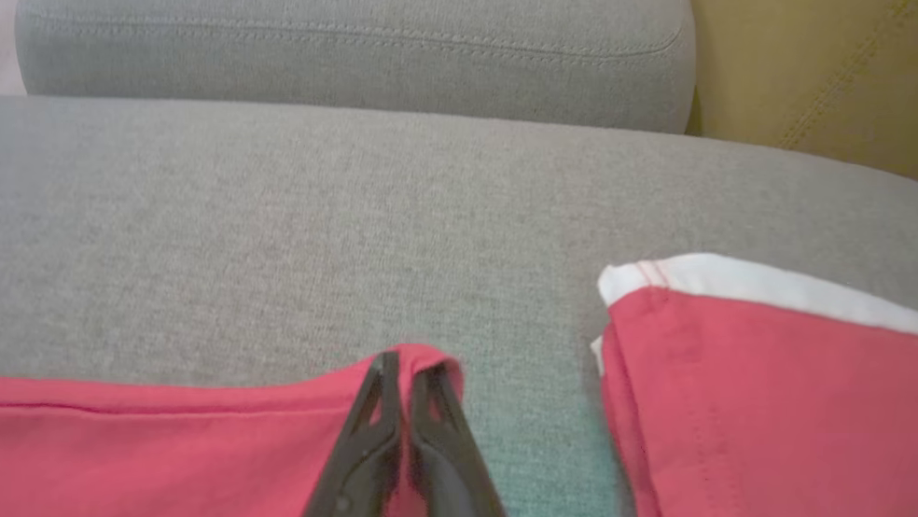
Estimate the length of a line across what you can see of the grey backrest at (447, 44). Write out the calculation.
Physical span ≈ 50.4 cm
Edges: (17, 44), (694, 44)
Span in pixels = 694 − 17 = 677 px
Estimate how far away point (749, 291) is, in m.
0.125
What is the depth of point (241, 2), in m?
0.312
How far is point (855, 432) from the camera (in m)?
0.100
